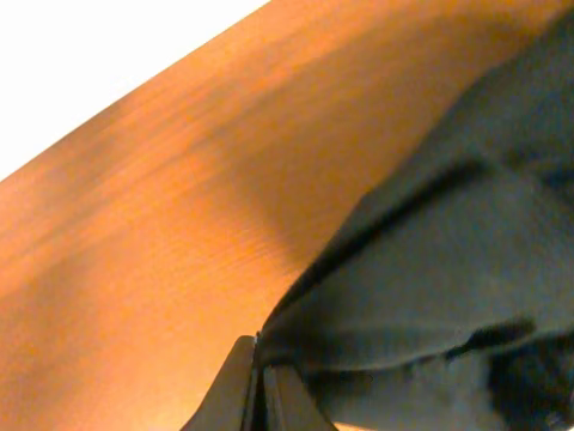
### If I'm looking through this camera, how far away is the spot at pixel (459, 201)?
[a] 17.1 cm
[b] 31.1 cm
b

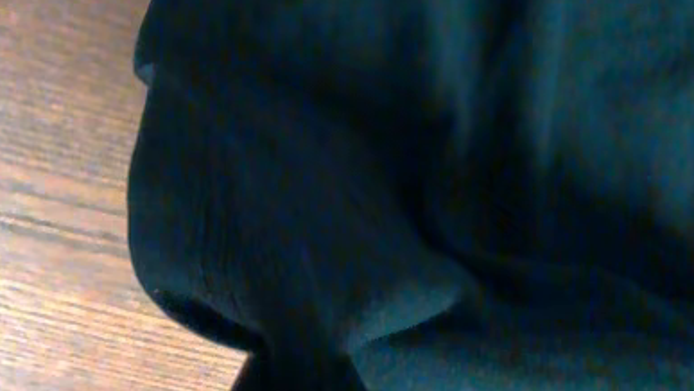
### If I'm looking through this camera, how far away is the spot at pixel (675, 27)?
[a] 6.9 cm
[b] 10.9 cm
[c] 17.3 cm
c

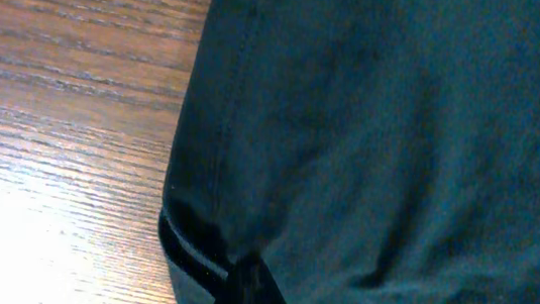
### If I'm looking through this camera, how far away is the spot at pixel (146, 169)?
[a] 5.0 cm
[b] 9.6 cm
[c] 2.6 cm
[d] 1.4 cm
b

